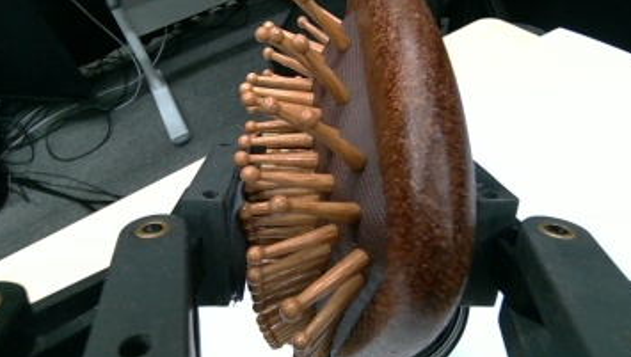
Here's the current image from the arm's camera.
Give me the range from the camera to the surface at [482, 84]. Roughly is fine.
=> 41cm
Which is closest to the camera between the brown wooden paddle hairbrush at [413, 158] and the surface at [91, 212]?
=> the brown wooden paddle hairbrush at [413, 158]
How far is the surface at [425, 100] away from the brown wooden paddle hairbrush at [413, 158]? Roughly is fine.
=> 1cm
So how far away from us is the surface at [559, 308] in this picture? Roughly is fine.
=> 6cm
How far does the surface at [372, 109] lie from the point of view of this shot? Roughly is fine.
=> 7cm
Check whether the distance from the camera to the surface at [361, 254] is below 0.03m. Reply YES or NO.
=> NO
